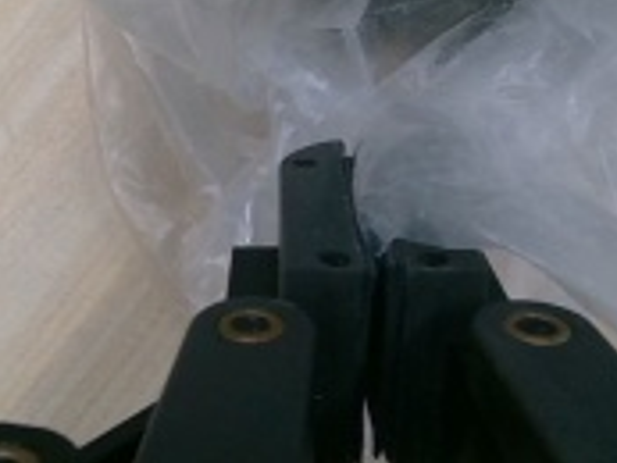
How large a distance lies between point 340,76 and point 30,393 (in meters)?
0.074

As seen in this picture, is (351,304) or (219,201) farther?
(219,201)

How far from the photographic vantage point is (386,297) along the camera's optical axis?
0.088m

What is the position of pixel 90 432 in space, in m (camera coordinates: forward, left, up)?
(0.128, 0.036, -0.033)

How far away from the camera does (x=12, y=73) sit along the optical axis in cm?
13.8

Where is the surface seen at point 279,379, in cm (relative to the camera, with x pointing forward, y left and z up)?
(6.9, 0.3, -1.3)

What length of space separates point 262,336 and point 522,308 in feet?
0.088

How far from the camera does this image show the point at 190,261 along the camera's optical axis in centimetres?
12.5

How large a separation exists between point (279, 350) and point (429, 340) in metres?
0.020

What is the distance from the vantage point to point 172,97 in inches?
5.17

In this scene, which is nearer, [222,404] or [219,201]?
[222,404]

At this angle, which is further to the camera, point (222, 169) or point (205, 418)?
point (222, 169)

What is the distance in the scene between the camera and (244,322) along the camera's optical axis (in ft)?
0.255

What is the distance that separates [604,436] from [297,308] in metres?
0.033

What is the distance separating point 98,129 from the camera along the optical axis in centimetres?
13.4

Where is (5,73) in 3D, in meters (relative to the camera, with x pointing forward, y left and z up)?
(0.138, 0.055, 0.029)

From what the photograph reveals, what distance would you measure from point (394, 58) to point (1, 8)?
73 millimetres

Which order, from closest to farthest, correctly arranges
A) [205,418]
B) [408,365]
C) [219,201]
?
1. [205,418]
2. [408,365]
3. [219,201]

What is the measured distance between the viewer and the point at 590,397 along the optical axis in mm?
67

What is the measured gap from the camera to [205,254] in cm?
12.4

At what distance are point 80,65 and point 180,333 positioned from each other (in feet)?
0.168

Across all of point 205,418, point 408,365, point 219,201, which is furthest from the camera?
point 219,201

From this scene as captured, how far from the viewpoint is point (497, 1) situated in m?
0.143
